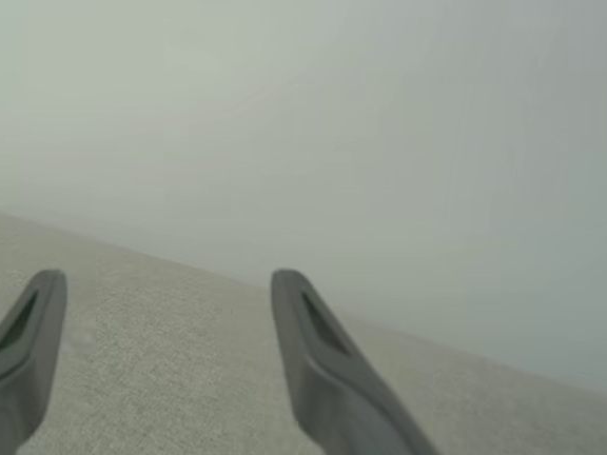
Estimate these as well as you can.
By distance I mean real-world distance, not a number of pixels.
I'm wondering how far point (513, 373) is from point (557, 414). around 0.050 m
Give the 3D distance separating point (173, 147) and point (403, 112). around 0.255 m
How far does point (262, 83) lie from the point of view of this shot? around 0.554 m
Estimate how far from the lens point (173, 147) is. around 0.607 m
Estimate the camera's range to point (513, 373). around 0.392 m
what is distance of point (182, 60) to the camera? around 0.570 m
